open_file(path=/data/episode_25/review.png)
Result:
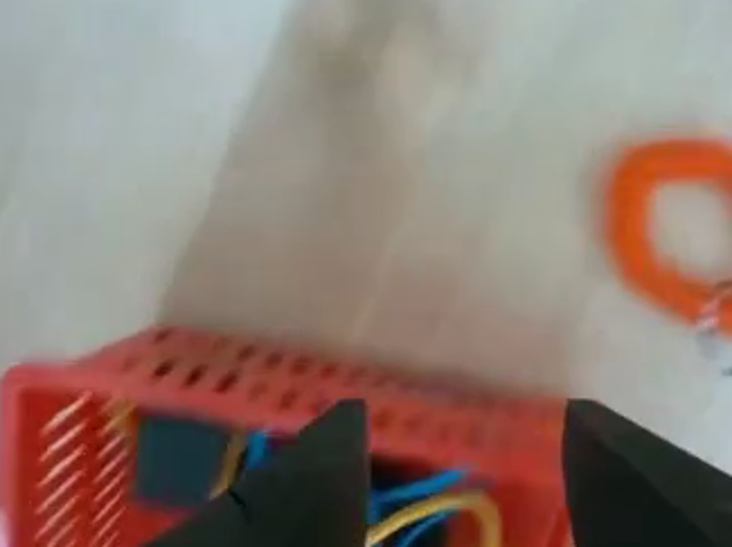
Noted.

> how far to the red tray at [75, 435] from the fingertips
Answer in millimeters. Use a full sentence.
Distance from the claw tips to the red tray at [75, 435] is estimated at 106 millimeters.
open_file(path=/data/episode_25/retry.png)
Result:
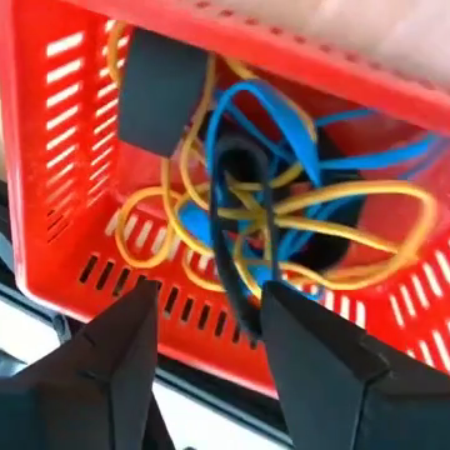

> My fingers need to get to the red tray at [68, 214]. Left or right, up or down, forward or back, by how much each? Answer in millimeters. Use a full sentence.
Relative to the gripper's fingertips, the red tray at [68, 214] is positioned 48 millimeters left, 9 millimeters up and 45 millimeters forward.
